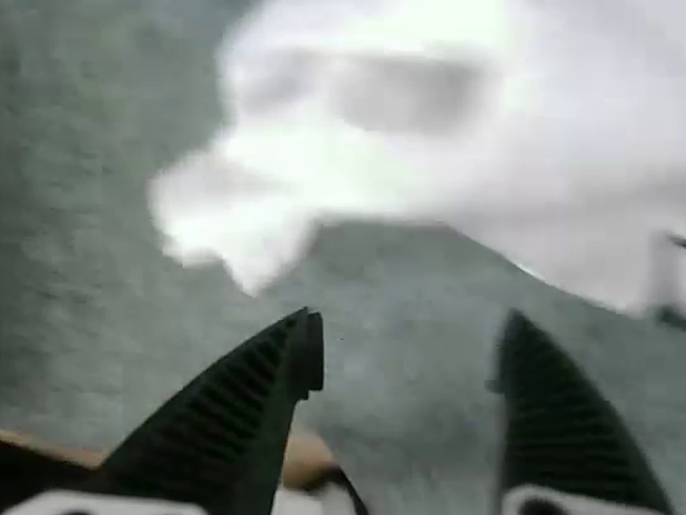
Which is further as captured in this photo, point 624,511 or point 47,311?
point 47,311

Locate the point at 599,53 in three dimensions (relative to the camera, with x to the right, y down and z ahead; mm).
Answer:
(75, -60, 166)

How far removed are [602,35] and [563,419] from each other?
0.121 m

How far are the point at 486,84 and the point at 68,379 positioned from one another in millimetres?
205

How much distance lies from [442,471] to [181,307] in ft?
0.445

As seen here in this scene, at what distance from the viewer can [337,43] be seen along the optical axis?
0.170 metres

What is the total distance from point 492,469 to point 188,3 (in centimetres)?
21.9

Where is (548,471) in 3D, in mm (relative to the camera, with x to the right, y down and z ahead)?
(30, 31, 83)

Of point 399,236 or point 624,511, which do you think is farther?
point 399,236

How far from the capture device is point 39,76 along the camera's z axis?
0.185 meters

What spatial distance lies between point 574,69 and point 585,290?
3.13 inches

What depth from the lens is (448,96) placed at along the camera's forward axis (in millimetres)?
175

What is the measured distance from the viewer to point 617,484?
0.080 metres

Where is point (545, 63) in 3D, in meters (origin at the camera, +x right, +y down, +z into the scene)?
(0.060, -0.058, 0.168)

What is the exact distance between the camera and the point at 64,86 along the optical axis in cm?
18.6

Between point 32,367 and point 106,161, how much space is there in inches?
4.15

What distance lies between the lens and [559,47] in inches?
6.54

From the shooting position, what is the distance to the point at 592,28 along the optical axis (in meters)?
0.163

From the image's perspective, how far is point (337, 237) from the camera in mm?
202

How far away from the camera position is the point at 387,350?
0.740 ft

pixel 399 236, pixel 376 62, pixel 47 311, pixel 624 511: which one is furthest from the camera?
pixel 47 311

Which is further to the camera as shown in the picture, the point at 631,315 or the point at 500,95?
the point at 631,315

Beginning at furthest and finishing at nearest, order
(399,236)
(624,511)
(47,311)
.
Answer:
(47,311) → (399,236) → (624,511)
